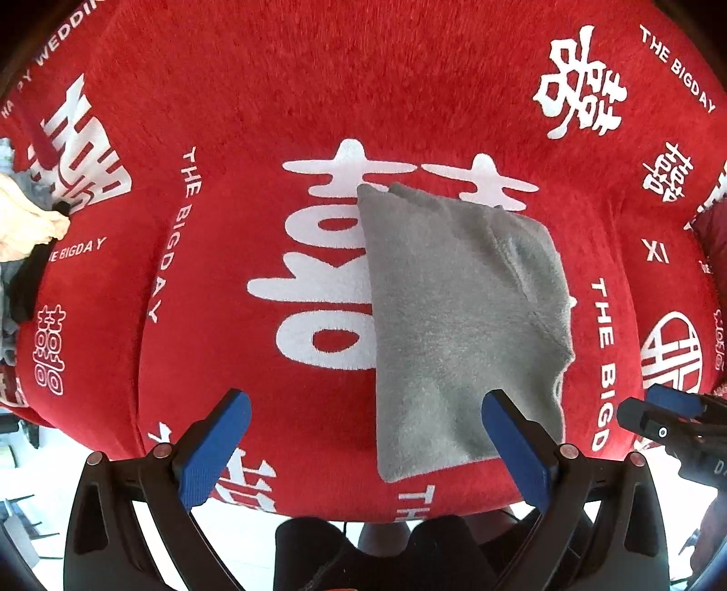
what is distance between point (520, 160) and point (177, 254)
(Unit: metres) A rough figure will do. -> 0.53 metres
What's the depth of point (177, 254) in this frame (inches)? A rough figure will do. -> 13 inches
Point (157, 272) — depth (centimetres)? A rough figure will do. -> 33 centimetres
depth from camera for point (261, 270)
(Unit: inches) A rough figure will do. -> 12 inches
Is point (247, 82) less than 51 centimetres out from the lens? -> yes
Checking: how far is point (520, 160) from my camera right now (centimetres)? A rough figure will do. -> 35 centimetres
